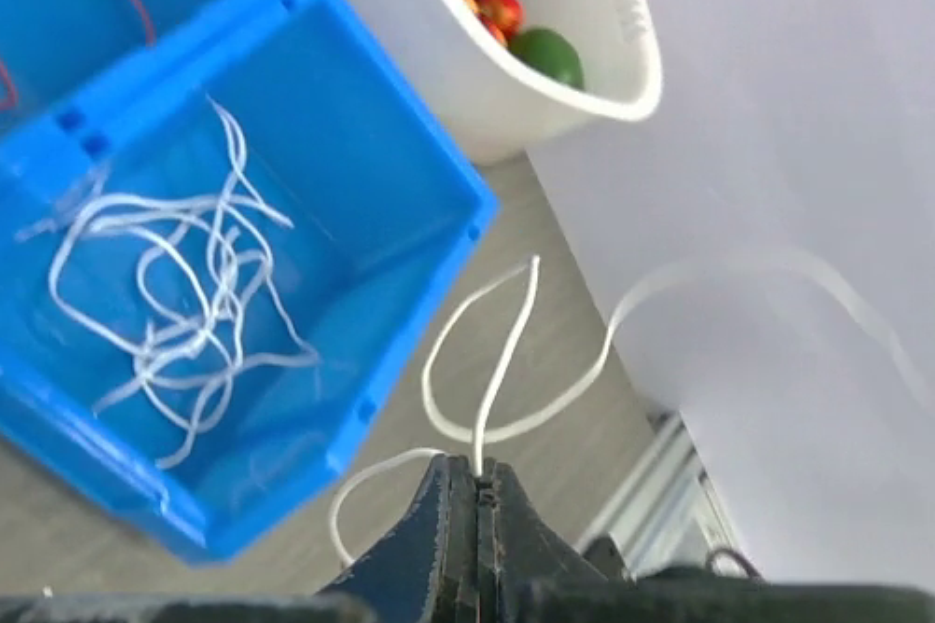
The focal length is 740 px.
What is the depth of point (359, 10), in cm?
40.7
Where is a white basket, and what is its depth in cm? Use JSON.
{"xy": [495, 103], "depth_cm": 44.9}
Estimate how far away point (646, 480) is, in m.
0.691
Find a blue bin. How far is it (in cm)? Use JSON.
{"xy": [390, 209], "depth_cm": 43.3}
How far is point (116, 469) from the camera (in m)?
0.284
